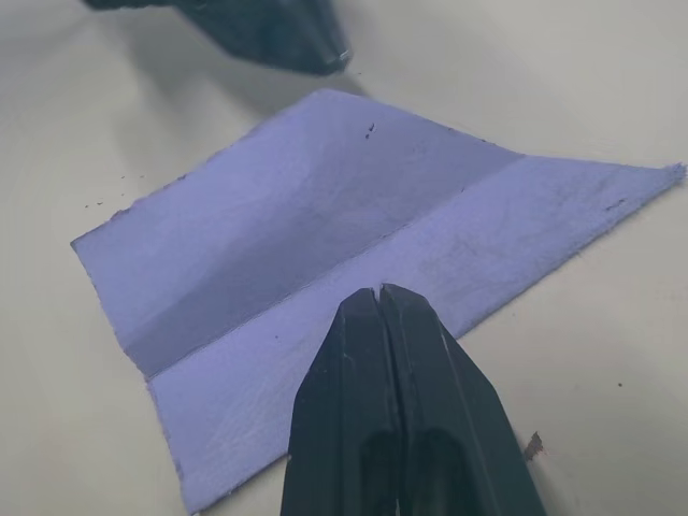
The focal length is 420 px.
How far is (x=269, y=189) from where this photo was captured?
12.8cm

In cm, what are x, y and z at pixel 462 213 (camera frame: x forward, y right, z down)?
(11.0, 3.1, -1.1)

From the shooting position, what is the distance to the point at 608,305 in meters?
0.093

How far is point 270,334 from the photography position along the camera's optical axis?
10.1 cm

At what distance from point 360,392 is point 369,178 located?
0.075m

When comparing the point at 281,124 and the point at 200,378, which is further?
the point at 281,124

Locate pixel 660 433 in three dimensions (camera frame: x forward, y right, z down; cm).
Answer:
(8.2, 6.3, 3.5)

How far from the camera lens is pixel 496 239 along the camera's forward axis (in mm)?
105

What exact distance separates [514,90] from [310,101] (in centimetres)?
6.7

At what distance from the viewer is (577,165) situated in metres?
0.113

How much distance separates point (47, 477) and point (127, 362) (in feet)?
0.092

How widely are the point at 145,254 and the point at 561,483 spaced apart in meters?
0.116

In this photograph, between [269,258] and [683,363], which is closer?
[683,363]

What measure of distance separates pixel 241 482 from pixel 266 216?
0.226 ft

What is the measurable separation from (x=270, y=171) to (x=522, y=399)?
0.094 metres

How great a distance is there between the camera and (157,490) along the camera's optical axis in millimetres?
86

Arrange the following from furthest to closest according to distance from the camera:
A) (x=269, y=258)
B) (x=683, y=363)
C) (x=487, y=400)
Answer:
(x=269, y=258), (x=683, y=363), (x=487, y=400)

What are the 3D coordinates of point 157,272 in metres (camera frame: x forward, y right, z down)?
(0.116, -0.052, 0.005)

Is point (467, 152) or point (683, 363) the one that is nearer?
point (683, 363)

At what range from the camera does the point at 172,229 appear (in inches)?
4.91

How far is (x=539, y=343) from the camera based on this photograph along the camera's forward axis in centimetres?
9.1

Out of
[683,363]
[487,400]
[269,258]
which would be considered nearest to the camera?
[487,400]

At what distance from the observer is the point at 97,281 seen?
0.383 feet
